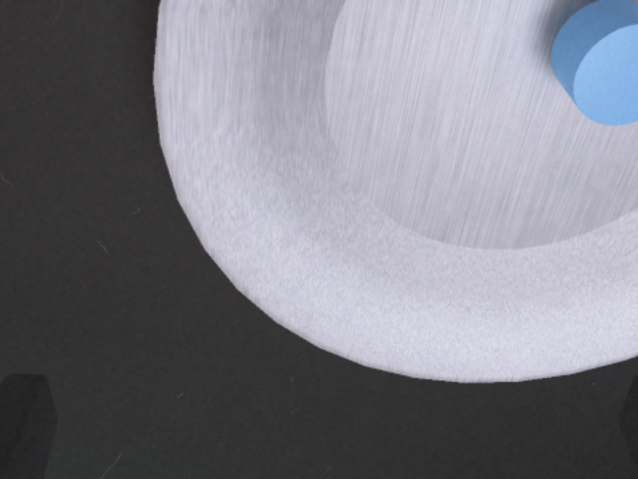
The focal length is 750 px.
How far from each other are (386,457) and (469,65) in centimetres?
19.9

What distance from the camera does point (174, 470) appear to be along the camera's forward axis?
0.351m

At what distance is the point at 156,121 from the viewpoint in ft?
0.788

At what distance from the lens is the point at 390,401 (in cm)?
33.0

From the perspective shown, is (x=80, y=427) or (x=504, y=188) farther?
(x=80, y=427)

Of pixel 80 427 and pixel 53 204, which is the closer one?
pixel 53 204

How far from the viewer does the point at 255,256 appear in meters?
0.251

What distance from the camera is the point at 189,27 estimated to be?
0.658 ft

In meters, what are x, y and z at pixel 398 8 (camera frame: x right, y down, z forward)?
(0.023, -0.067, 0.219)

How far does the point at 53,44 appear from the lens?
222 millimetres

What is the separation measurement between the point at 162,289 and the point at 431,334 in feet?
0.339

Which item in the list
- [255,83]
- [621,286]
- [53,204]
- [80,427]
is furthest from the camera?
[80,427]

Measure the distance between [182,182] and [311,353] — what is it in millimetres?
111

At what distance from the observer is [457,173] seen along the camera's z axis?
0.839 feet

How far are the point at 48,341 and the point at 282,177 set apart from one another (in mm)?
125

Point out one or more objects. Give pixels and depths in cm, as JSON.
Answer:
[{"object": "cylinder", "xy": [617, 61], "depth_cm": 21.2}, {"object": "plate", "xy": [440, 181], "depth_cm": 25.7}]

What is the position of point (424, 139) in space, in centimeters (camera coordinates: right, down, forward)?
(3.5, -3.3, 24.7)

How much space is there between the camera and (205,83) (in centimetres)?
21.4
